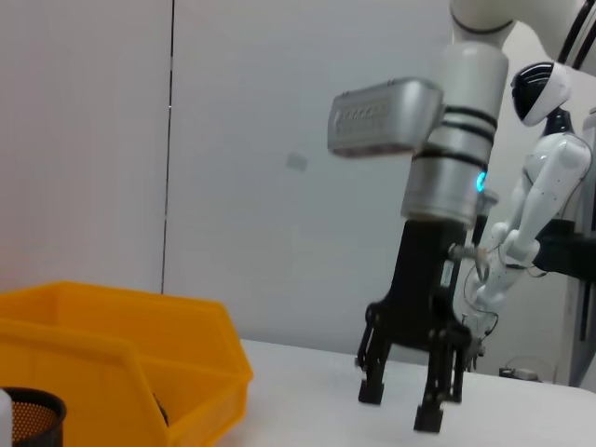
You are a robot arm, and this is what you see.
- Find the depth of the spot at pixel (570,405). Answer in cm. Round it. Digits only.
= 64
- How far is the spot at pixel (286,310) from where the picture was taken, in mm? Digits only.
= 818
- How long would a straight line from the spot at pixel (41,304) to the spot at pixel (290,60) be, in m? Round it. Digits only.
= 0.46
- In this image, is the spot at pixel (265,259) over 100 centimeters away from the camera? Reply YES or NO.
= NO
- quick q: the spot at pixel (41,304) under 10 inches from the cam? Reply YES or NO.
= NO
